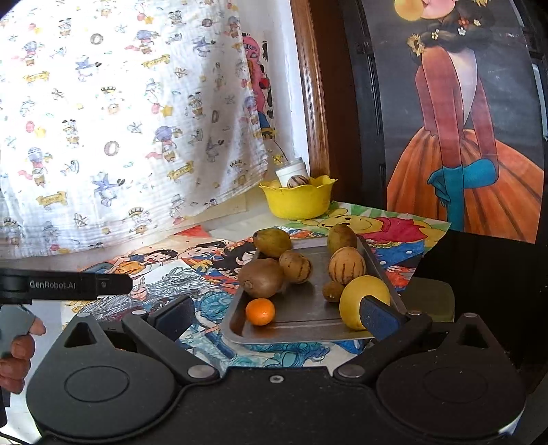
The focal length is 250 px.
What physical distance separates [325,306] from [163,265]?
309mm

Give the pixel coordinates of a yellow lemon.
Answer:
[357, 299]

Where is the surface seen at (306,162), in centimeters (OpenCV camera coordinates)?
(9.9, -24.2, 82.1)

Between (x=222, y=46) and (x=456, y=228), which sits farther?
(x=456, y=228)

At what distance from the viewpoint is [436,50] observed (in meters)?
0.550

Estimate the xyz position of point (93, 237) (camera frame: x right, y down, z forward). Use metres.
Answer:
(-0.381, 0.003, 0.438)

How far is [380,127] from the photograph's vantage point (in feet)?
2.646

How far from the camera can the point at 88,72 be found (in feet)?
1.171

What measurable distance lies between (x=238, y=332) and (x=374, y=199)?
804 millimetres

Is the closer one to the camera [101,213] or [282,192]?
[101,213]

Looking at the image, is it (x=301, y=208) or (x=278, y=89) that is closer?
(x=301, y=208)

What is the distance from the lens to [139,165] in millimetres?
473

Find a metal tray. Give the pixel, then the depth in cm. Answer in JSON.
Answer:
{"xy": [308, 314], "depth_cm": 29.1}

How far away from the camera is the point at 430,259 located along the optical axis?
802mm

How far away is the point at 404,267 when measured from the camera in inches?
13.73

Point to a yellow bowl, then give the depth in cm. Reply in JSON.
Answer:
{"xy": [296, 200], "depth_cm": 63.3}

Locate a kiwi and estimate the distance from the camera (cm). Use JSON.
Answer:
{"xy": [262, 277], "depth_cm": 32.2}

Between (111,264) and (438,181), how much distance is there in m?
0.965

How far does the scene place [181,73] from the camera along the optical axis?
19.28 inches

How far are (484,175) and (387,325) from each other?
823 mm

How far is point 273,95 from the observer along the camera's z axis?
743 millimetres
